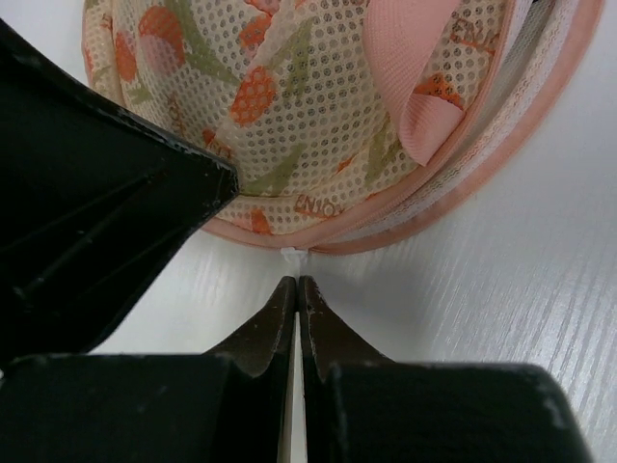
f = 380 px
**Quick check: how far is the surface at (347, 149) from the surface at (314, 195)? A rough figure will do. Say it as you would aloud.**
Two centimetres

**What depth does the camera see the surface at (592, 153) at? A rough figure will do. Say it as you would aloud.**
Twelve centimetres

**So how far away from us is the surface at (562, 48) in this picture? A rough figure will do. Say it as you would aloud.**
Thirteen centimetres

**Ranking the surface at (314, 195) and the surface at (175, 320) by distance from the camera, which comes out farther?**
The surface at (175, 320)

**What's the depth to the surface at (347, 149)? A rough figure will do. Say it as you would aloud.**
Thirteen centimetres

